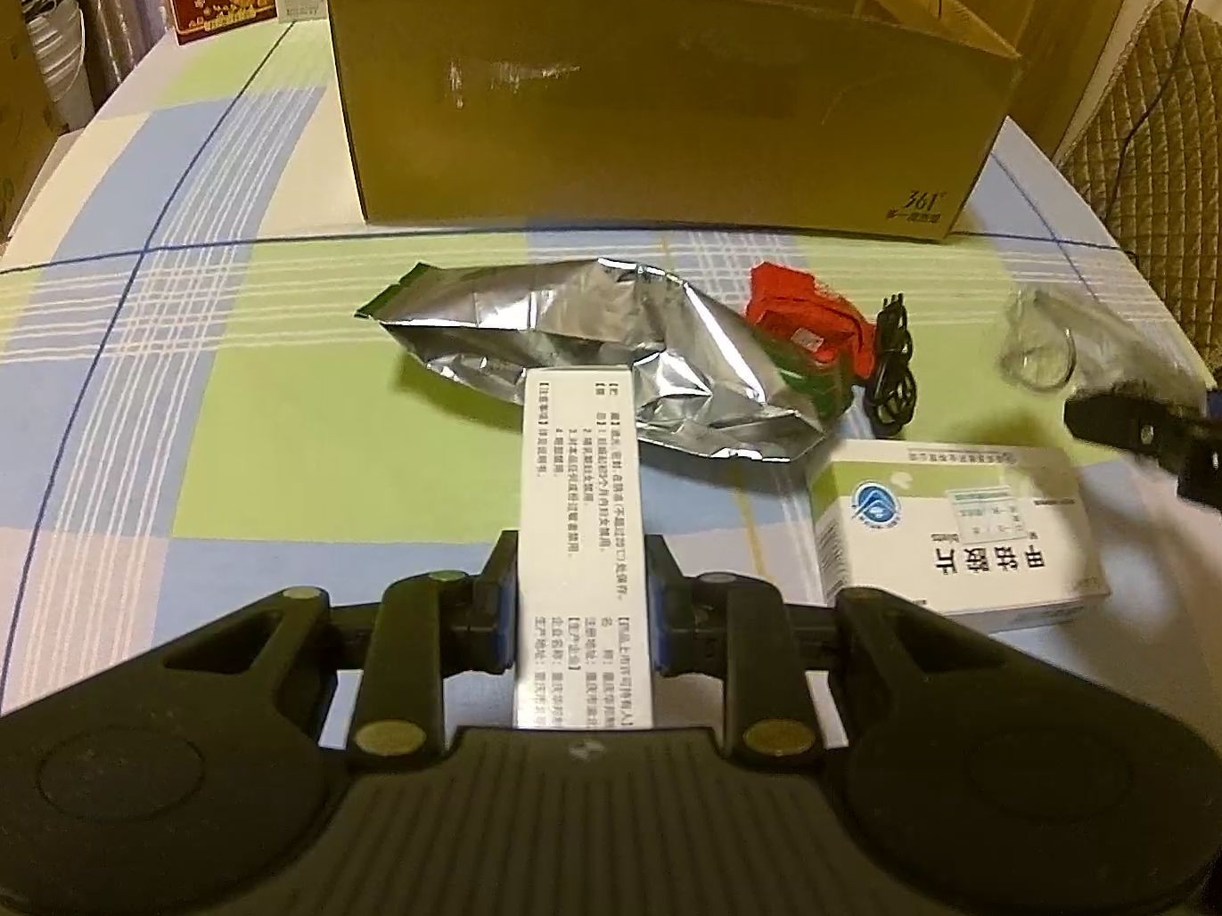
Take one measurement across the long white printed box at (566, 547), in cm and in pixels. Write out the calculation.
True span: about 2.5 cm
Opposite edges: (519, 547), (643, 547)
Span in the image = 643 - 519 = 124 px
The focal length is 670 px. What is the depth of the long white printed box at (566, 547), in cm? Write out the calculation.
Depth = focal length * true span / span in the image = 670 * 2.5 / 124 = 13.5 cm
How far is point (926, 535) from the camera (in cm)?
21.0
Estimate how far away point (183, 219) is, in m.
0.33
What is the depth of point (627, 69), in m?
0.27
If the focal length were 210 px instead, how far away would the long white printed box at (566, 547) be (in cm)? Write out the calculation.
Depth = focal length * true span / span in the image = 210 * 2.5 / 124 = 4.2 cm
